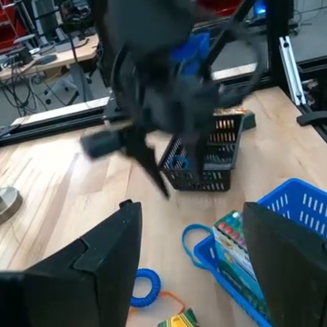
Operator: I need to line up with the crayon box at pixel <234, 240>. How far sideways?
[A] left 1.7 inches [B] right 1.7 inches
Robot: [B]
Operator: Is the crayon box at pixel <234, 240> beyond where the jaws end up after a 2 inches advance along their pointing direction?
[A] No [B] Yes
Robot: [B]
